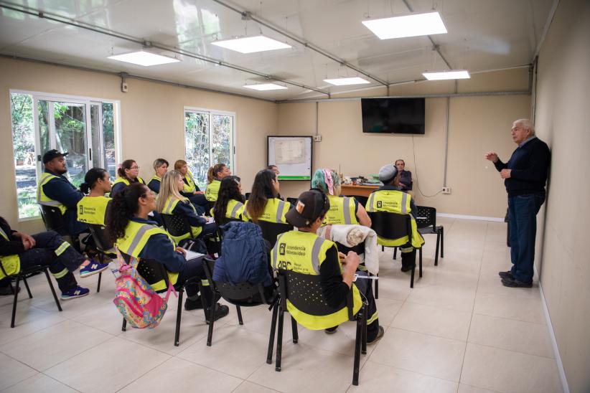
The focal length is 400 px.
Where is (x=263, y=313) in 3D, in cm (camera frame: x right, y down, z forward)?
(-27, 102, 351)

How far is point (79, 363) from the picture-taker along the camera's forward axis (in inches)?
108

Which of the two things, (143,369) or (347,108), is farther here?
(347,108)

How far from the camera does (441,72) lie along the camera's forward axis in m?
6.11

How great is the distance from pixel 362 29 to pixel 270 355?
3.94 m

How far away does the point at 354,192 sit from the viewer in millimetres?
8461

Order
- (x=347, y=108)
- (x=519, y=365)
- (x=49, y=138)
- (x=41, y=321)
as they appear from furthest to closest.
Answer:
(x=347, y=108) → (x=49, y=138) → (x=41, y=321) → (x=519, y=365)

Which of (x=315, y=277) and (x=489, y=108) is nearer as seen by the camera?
(x=315, y=277)

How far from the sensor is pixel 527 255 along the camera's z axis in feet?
13.1

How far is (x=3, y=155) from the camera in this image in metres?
4.95

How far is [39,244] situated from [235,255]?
2183 millimetres

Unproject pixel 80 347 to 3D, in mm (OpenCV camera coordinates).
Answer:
(-1565, 1103, 2947)

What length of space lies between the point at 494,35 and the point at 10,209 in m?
6.62

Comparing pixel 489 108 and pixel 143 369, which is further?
pixel 489 108

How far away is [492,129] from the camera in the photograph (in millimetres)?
7871

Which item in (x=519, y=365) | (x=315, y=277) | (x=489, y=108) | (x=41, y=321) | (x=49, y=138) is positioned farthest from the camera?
(x=489, y=108)

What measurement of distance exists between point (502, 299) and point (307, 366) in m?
2.20

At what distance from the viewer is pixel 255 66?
6578 millimetres

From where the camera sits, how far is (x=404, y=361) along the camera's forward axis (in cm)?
272

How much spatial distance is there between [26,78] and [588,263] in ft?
19.9

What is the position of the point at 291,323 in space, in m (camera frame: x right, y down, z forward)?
(-0.03, 0.99, 3.14)

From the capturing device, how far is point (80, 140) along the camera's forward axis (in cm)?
592

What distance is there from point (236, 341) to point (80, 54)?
14.1 ft
